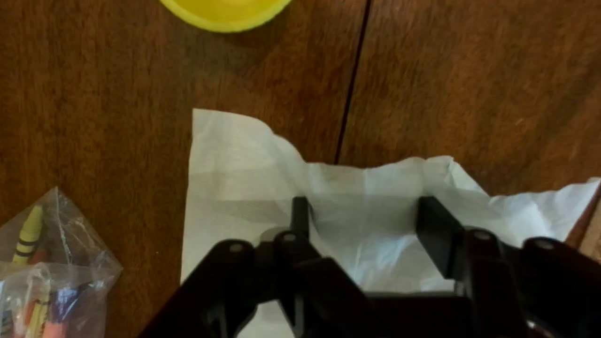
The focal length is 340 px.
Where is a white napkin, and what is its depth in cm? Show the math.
Location: (251, 172)
Endpoints: (187, 195), (574, 224)
Size in the image = sqrt((574 - 187)^2 + (224 - 195)^2) = 388 px
Real size ≈ 20.2 cm
Distance from the camera = focal length * real size / size in the image = 340 * 20.2 / 388 = 17.7 cm
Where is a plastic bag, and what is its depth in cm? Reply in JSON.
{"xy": [61, 269], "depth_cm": 15.9}
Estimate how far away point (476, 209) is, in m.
0.174
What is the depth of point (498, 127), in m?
0.170
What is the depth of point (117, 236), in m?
0.183
